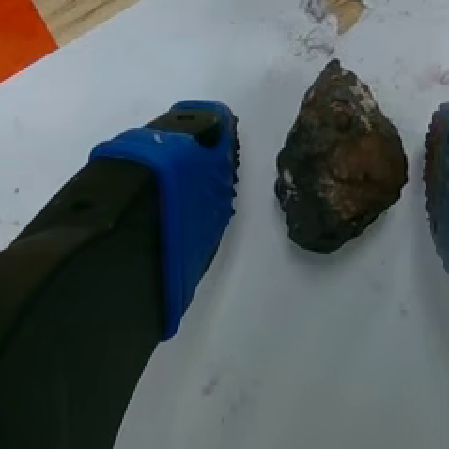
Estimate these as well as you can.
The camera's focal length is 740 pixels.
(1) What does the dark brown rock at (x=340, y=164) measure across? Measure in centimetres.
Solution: Approximately 2.1 cm
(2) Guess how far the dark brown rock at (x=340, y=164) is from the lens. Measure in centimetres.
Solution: Approximately 10.4 cm
